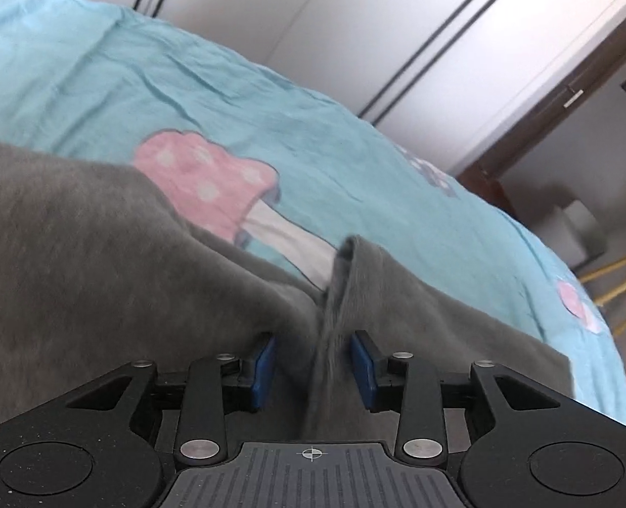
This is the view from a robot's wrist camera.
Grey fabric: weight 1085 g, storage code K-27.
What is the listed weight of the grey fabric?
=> 1085 g
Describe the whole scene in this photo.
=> A plain grey fabric lies on a light blue cover printed with pink mushroom shapes. Pale panels with dark vertical lines stand behind it, and a brown frame and a light grey object are visible at the right. The dark jaws of a gripper, with blue inner pads, reach in from the bottom.
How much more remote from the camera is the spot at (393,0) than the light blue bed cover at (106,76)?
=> 76.3 centimetres.
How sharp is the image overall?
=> Slightly soft and blurry.
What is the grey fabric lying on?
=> The grey fabric is lying on a light blue cover with a printed pattern.
